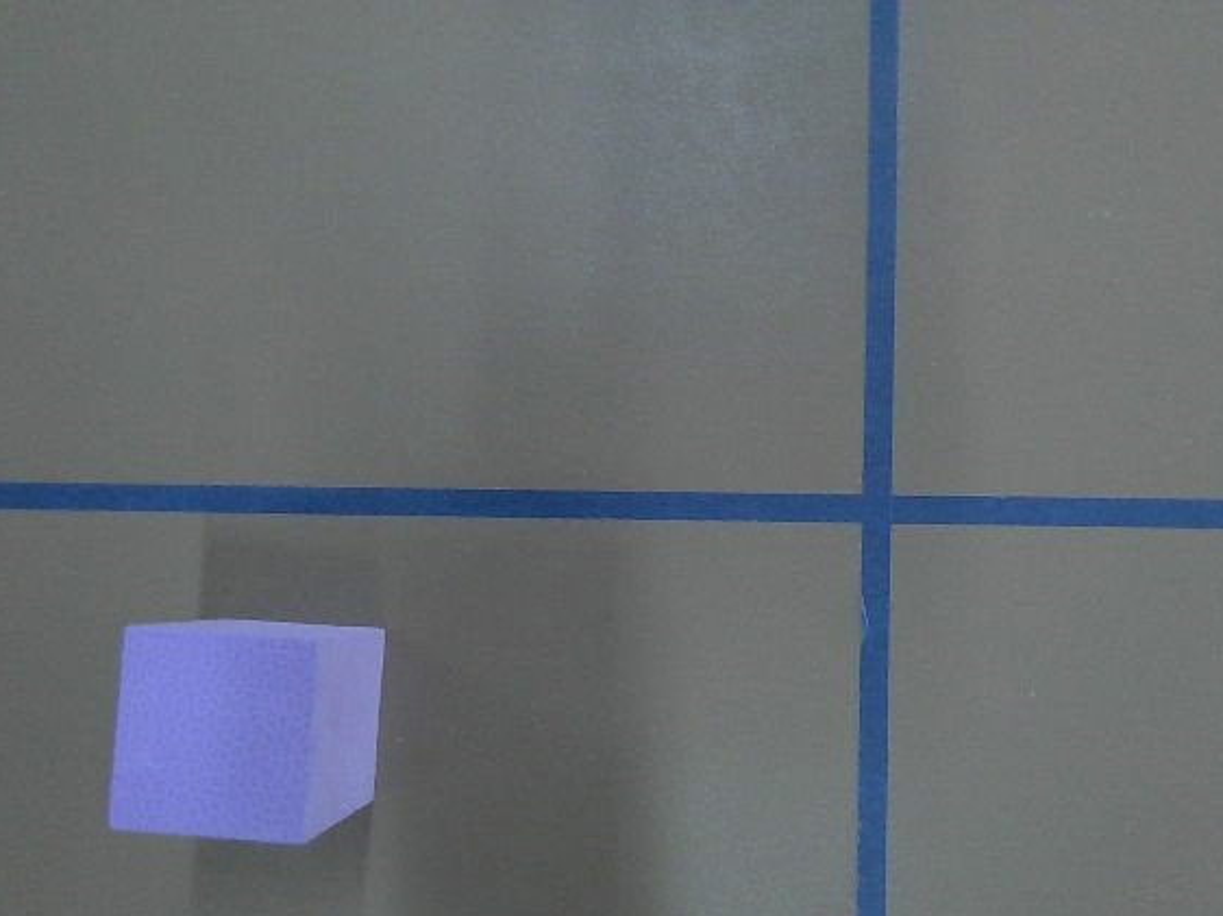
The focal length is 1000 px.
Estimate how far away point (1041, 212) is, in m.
0.351
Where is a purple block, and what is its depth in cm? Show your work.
Pixel: (242, 734)
Edge pixels: (116, 724), (377, 739)
Apparent span = √((377 − 116)² + (739 − 724)²) = 261 px
Actual span ≈ 8.1 cm
Distance from the camera = focal length × actual span / apparent span = 1000 × 8.1 / 261 = 31.0 cm
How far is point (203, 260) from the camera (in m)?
0.366
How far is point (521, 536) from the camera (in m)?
0.356
